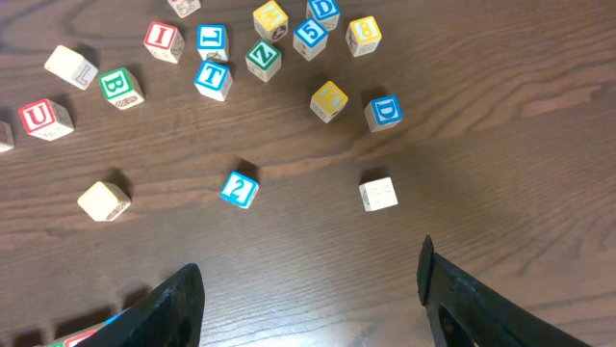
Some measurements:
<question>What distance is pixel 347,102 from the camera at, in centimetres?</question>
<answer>38 cm</answer>
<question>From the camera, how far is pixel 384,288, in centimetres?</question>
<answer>35 cm</answer>
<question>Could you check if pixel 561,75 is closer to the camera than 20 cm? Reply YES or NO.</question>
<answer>NO</answer>
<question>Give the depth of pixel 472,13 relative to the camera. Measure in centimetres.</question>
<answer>41 cm</answer>
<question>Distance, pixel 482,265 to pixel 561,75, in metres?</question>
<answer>0.27 m</answer>
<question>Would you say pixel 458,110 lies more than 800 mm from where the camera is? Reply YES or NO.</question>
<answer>NO</answer>
